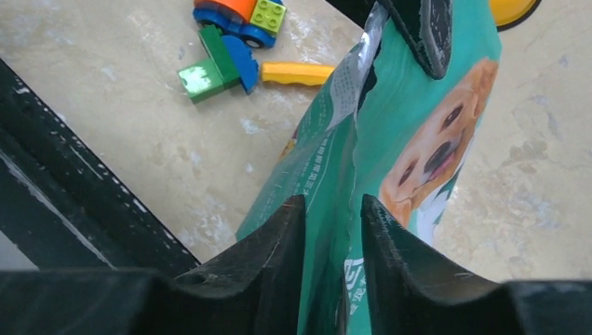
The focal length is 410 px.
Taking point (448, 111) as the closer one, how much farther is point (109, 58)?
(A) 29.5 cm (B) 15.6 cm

(A)

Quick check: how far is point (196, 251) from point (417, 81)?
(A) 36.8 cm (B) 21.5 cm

(A)

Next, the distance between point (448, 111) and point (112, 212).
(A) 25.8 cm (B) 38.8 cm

(B)

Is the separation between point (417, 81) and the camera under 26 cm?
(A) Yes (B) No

(A)

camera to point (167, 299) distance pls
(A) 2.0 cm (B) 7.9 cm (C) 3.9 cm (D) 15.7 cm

(C)

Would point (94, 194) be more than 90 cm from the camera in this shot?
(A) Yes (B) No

(B)

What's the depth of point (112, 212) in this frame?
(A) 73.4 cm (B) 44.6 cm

(B)

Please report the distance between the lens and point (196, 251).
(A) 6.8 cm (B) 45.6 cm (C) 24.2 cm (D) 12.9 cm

(B)

